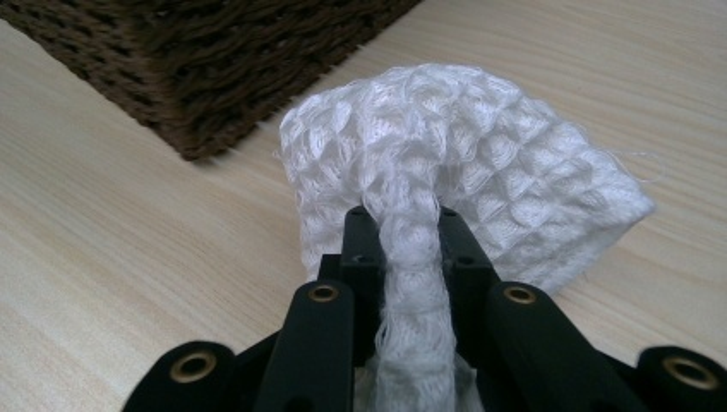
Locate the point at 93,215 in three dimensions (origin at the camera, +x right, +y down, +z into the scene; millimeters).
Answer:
(-114, 4, 157)

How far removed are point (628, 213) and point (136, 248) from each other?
170 millimetres

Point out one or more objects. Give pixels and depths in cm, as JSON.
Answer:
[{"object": "white cloth", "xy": [463, 162], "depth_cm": 10.0}]

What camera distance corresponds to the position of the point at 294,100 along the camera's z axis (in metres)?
0.198

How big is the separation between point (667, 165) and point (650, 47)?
104 mm

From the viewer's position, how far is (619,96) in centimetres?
21.4

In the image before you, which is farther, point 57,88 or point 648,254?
point 57,88

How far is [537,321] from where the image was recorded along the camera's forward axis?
61mm

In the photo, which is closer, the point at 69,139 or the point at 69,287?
the point at 69,287

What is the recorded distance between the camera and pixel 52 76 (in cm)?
19.9

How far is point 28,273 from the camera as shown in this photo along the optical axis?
14.2cm

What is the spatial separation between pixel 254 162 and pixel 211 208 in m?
0.030

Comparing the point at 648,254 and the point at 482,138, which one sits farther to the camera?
the point at 648,254

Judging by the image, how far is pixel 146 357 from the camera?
12.9cm

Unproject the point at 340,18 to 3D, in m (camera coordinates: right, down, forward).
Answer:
(-0.012, -0.098, 0.195)

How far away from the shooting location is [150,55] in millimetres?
127

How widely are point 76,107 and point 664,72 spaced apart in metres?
0.335

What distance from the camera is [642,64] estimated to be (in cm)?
23.1
